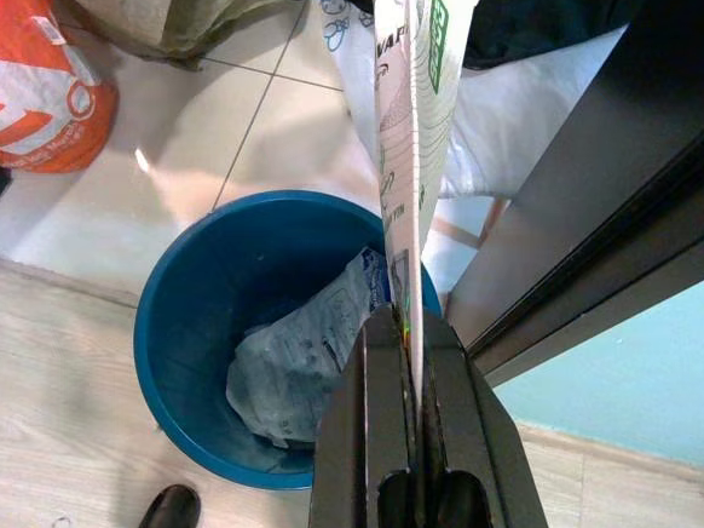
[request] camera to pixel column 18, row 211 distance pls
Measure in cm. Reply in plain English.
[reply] Its depth is about 84.2 centimeters.
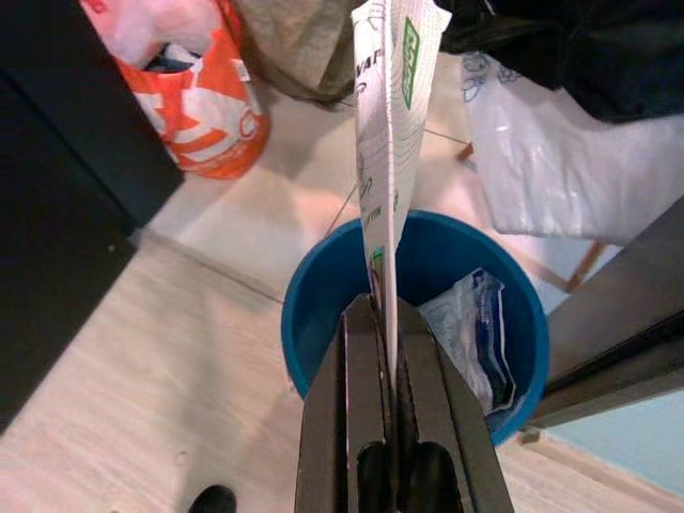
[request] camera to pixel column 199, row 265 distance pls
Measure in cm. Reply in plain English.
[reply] Its depth is about 86.9 centimeters.
